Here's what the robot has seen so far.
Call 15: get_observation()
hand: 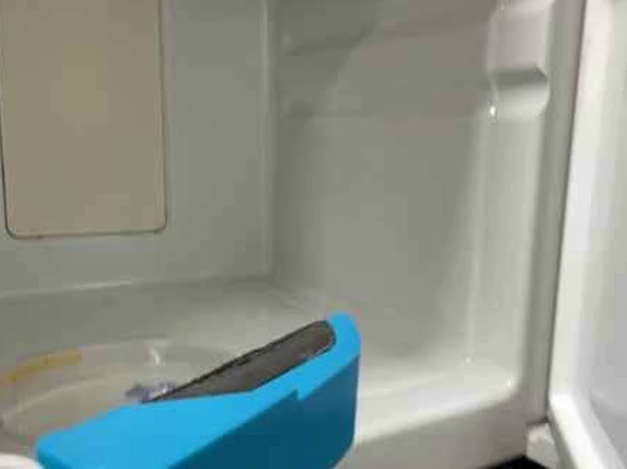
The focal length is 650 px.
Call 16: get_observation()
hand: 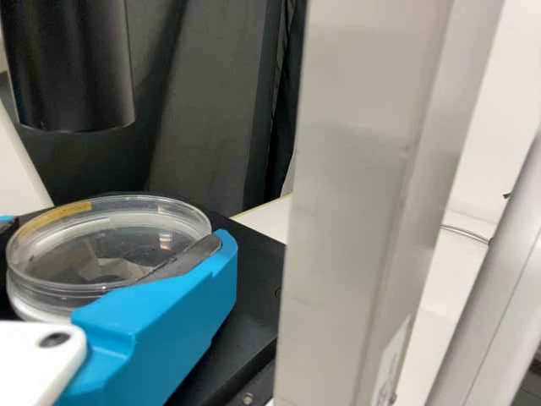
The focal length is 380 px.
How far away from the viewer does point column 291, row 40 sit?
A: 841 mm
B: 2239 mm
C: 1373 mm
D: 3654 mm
A: 841 mm
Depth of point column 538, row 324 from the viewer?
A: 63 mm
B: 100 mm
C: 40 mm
B: 100 mm
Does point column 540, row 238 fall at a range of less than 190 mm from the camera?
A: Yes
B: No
A: Yes
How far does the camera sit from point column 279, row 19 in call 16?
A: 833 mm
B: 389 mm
A: 833 mm
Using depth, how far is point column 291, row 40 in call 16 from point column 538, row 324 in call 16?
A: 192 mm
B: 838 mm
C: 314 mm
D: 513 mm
B: 838 mm
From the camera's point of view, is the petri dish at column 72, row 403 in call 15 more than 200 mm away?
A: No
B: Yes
B: Yes
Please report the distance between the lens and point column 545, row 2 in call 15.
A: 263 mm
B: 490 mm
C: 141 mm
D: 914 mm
A: 263 mm
